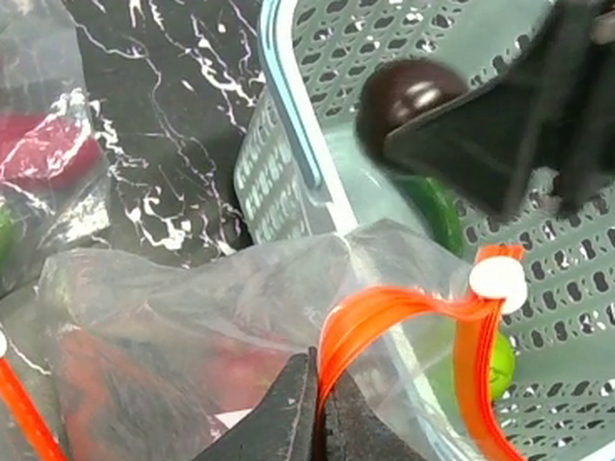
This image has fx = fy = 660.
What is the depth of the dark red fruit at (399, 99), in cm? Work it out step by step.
Actual span ~ 5.5 cm
Endpoints: (357, 137), (439, 64)
Span in pixels = sqrt((439 - 357)**2 + (137 - 64)**2) = 110 px
Depth = focal length * actual span / span in pixels = 660 * 5.5 / 110 = 33.0 cm
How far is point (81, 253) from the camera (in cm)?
40.1
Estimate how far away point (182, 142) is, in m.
0.456
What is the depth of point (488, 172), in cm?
29.4
